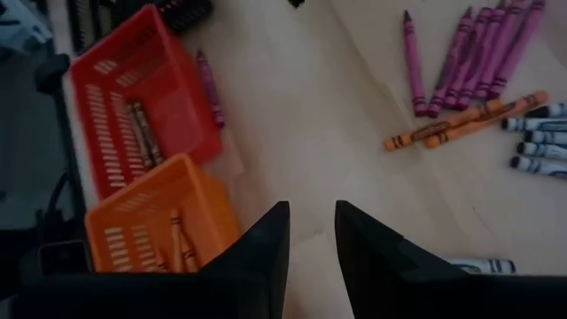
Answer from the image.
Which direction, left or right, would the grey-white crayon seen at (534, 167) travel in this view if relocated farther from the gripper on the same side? Right
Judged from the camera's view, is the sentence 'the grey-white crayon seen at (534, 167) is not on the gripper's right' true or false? False
